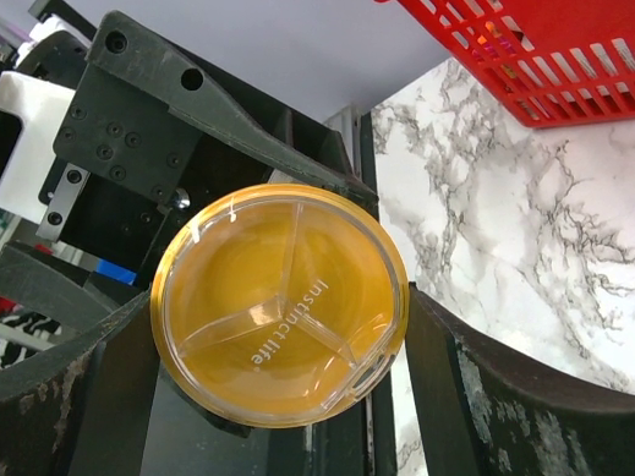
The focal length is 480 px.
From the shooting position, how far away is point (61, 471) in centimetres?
8.0

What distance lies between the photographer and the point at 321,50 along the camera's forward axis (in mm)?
705

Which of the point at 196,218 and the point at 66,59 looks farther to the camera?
the point at 66,59

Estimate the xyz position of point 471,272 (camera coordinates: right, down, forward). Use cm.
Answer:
(14.9, 3.3, 46.8)

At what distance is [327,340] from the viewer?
0.143 meters

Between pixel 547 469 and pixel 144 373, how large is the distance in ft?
0.314

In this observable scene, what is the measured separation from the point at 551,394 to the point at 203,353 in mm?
95

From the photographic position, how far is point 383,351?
5.57 inches

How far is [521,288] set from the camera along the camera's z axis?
0.424 metres

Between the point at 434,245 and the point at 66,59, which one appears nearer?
the point at 66,59

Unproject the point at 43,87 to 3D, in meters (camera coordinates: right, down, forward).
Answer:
(-0.115, -0.063, 0.197)

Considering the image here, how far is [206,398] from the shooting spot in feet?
0.444

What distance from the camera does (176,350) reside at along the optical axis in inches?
5.17

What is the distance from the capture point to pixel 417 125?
64.2 centimetres

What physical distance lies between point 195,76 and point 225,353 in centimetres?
9.6

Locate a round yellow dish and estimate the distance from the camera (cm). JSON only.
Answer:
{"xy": [279, 304], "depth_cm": 14.0}

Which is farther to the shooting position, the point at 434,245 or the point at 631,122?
the point at 434,245

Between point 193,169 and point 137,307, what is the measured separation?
9.3 cm
